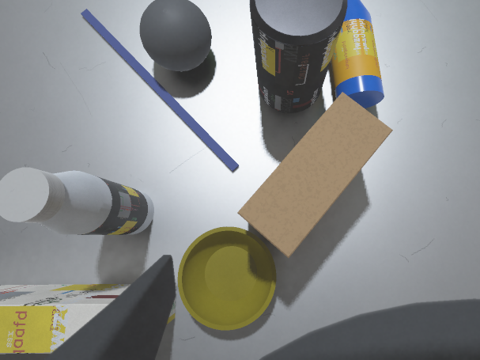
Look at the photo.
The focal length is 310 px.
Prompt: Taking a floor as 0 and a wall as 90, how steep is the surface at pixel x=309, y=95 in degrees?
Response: Roughly 90°.

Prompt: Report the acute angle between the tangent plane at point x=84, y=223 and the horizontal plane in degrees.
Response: Roughly 74°.

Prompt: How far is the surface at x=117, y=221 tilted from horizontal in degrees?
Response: Roughly 90°.

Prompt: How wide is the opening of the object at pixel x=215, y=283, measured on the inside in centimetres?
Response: Roughly 7.6cm.

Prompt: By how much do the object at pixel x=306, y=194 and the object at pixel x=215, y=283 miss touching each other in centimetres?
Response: Roughly 0.5cm.

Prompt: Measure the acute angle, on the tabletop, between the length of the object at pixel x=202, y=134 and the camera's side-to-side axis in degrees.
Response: Roughly 47°.

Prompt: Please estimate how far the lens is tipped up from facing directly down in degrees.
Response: Roughly 12°.

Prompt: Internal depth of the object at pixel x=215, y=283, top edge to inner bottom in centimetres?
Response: Roughly 2.4cm.

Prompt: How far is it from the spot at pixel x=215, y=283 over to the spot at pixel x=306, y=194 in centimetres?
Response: Roughly 13.5cm.

